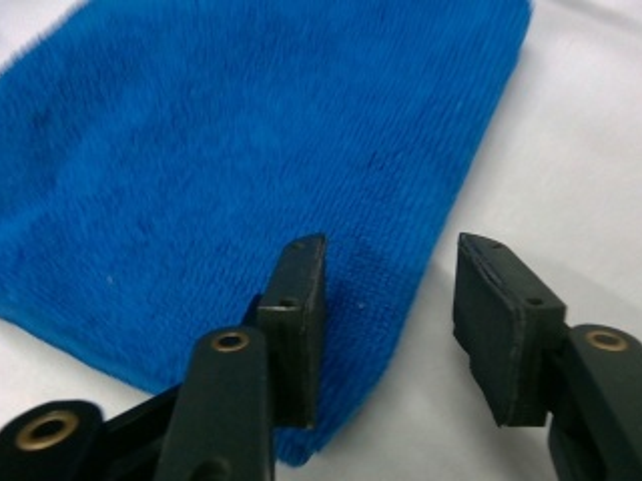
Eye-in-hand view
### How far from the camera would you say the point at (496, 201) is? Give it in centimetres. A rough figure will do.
12

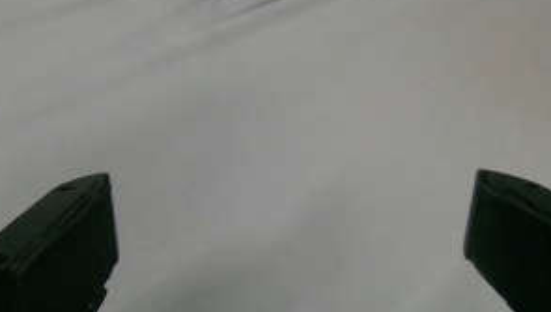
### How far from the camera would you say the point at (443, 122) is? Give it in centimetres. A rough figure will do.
19

